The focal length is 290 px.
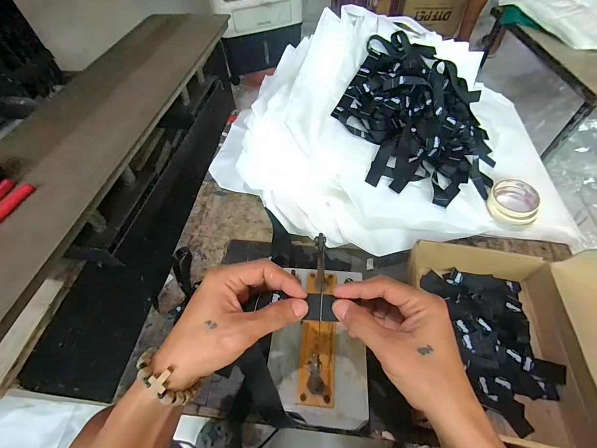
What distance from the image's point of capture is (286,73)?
732mm

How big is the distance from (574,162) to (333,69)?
1049mm

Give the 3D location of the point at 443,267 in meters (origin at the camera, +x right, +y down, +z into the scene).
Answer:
(0.270, 0.081, 0.532)

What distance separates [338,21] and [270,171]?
1.312ft

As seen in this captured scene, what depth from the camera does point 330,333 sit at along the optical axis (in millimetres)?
349

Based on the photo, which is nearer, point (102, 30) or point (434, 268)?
point (434, 268)

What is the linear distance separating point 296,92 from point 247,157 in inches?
6.79

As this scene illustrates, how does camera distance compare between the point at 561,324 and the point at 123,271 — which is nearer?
the point at 561,324

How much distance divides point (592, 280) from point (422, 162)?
31.6 centimetres

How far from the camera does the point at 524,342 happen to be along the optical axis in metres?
0.445

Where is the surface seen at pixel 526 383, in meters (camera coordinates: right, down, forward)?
(0.335, 0.234, 0.420)

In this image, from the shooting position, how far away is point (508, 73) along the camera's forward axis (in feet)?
5.192

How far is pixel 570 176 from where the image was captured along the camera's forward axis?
42.42 inches

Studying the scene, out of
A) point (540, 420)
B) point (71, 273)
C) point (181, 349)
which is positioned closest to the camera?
point (181, 349)

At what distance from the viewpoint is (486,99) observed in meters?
0.721

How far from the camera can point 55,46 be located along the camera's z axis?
109.1 centimetres

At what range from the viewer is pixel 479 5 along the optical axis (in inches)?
60.89

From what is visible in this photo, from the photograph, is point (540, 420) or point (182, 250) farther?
point (182, 250)

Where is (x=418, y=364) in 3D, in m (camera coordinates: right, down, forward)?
(0.091, 0.106, 0.217)

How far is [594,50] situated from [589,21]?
0.422 ft

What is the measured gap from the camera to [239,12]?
3.908 feet

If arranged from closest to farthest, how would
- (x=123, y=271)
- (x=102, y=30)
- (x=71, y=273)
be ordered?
1. (x=71, y=273)
2. (x=123, y=271)
3. (x=102, y=30)

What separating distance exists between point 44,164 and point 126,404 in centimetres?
46.7
